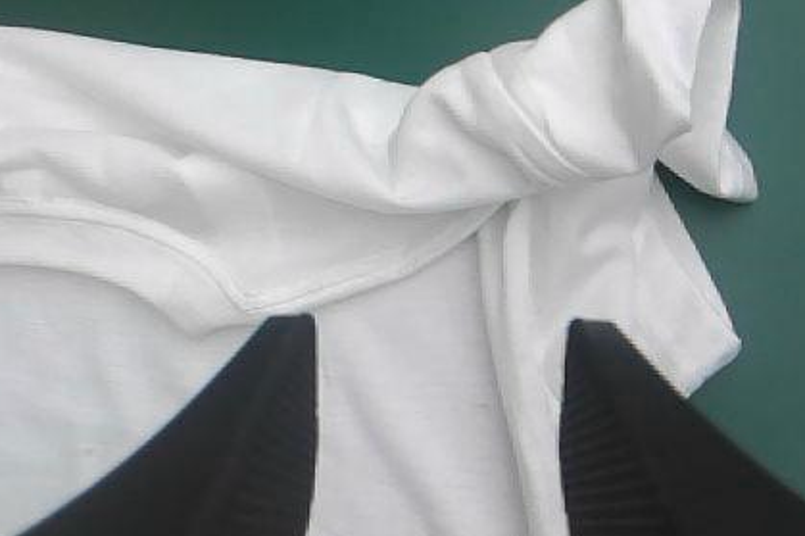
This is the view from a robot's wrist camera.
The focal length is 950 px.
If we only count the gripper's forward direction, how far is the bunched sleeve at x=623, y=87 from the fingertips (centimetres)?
16
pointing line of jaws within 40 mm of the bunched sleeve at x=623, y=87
no
